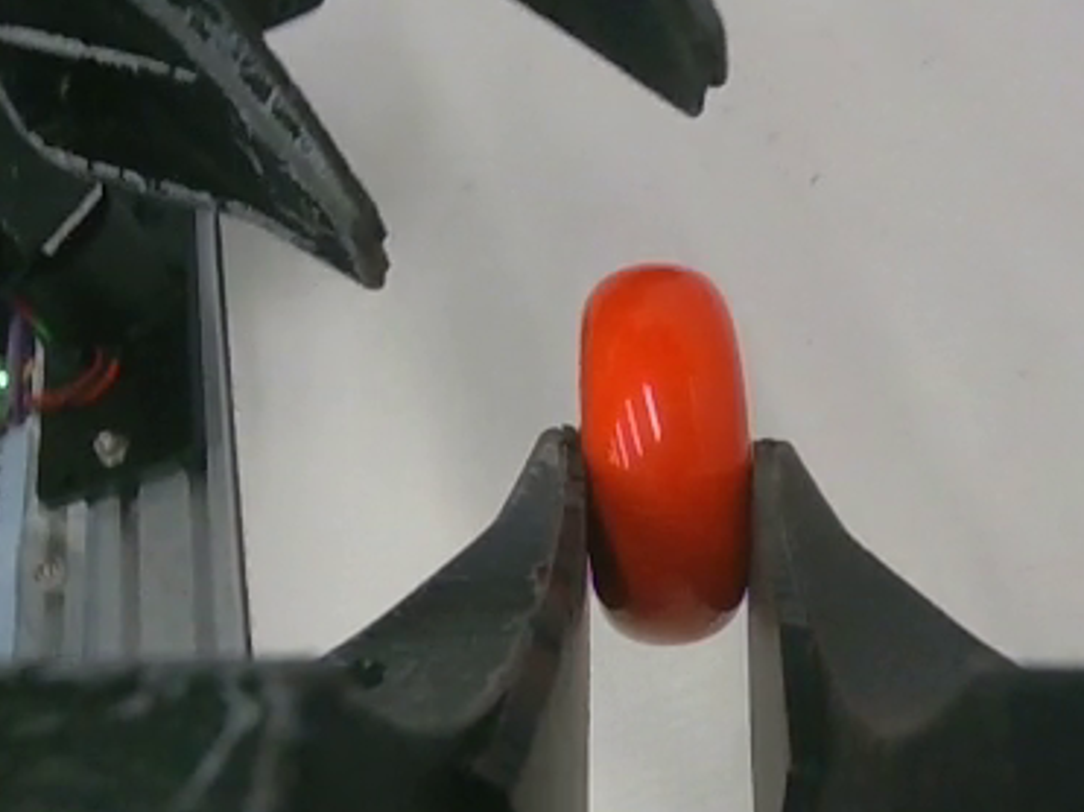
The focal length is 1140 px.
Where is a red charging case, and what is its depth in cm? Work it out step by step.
Position in the image: (664, 407)
Opposite edges: (649, 263), (686, 641)
Span in the image = sqrt((686 - 649)^2 + (641 - 263)^2) = 380 px
Actual span ≈ 4.7 cm
Distance from the camera = focal length * actual span / span in the image = 1140 * 4.7 / 380 = 14.1 cm
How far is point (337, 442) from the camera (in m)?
0.468
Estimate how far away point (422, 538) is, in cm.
43.4
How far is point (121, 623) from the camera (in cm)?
43.5
